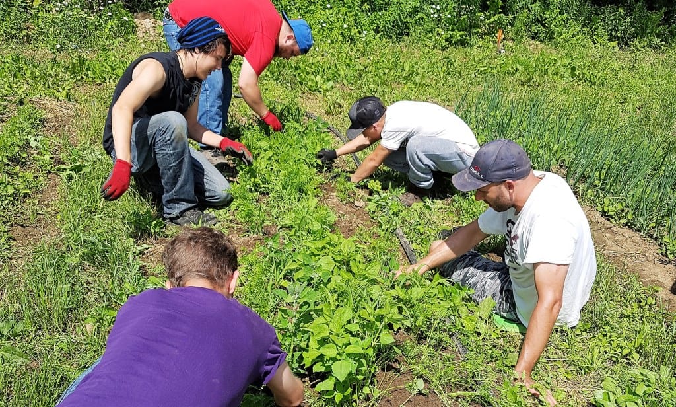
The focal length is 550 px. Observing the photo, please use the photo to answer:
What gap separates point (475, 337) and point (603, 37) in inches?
381

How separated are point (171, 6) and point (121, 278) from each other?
270 cm

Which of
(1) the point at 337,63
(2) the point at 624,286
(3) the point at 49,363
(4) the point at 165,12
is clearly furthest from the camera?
(1) the point at 337,63

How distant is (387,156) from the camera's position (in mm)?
4625

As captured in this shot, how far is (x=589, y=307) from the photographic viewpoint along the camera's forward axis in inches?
135

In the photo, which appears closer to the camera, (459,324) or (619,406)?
(619,406)

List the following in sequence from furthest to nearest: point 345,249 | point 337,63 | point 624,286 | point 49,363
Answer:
1. point 337,63
2. point 624,286
3. point 345,249
4. point 49,363

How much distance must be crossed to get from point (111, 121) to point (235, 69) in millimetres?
3485

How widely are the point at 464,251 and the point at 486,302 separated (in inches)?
13.9

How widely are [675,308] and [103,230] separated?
3805 millimetres

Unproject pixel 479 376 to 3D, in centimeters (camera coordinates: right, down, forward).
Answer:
(74, 91, 288)

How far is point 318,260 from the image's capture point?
3.11 meters

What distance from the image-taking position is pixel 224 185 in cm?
426

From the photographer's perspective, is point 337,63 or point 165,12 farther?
point 337,63

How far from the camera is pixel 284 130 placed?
5098mm

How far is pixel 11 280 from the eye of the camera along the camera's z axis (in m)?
3.13

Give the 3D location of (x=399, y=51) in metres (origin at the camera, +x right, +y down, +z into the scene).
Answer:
(0.92, -2.26, 8.16)

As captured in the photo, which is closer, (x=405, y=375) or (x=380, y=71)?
(x=405, y=375)

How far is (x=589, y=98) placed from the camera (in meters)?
7.32

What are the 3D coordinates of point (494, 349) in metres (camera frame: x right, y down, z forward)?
(0.88, 0.82, 3.06)

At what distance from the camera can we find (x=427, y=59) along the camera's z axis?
805 centimetres

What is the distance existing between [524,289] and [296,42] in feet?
9.20

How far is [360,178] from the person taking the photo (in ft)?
15.3
